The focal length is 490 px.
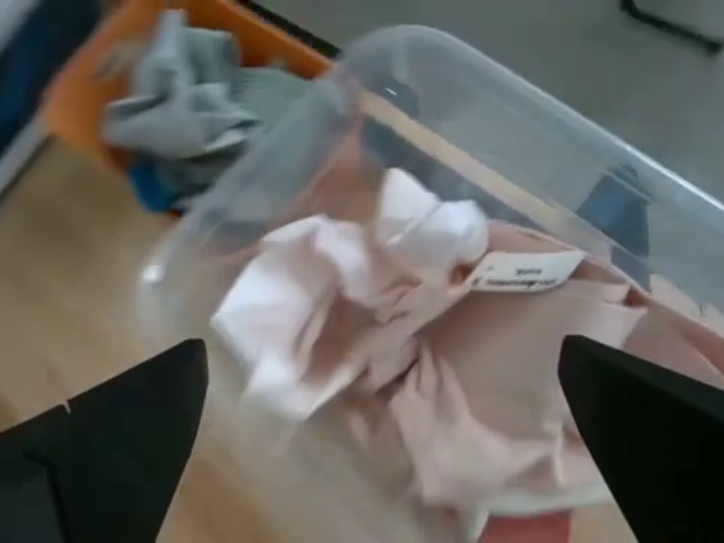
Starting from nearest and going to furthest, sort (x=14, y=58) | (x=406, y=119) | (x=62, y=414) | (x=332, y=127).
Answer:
(x=62, y=414) < (x=332, y=127) < (x=406, y=119) < (x=14, y=58)

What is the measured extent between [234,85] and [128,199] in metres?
0.143

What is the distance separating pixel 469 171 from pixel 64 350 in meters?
0.321

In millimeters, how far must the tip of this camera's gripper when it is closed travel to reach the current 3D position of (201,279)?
136

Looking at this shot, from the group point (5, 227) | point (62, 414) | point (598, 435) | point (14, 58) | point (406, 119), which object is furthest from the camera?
point (5, 227)

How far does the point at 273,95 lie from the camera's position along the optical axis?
309 millimetres

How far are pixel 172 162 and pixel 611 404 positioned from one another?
0.295m

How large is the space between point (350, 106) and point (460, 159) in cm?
8.9

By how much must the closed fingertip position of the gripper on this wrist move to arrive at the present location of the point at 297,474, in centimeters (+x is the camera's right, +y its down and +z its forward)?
(-4.9, 11.2, 20.4)

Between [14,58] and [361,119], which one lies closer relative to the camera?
[361,119]

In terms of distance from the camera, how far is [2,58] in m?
0.335

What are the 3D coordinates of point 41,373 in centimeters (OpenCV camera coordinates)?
(-24.3, 7.7, 35.8)

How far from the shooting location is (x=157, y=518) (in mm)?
82

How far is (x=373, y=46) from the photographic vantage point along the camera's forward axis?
0.706 ft

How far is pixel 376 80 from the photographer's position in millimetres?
230

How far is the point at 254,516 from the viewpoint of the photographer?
1.019ft

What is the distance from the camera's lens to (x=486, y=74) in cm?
20.7

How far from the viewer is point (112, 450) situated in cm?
6.8

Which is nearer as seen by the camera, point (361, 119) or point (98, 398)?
point (98, 398)

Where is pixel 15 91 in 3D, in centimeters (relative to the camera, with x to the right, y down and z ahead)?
(-26.4, -13.7, 35.9)

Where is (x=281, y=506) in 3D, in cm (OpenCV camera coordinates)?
(-5.2, 15.1, 31.0)

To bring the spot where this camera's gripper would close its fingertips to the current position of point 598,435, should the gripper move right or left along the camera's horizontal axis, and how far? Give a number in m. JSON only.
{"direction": "right", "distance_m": 0.038}

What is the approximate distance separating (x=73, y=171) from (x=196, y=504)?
11.25 inches

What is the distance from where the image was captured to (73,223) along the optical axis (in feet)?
1.269

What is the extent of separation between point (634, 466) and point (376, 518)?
0.249 metres

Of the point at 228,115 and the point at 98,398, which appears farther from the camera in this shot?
the point at 228,115

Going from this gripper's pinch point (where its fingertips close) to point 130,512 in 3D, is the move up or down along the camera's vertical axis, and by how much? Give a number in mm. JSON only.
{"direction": "down", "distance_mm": 18}
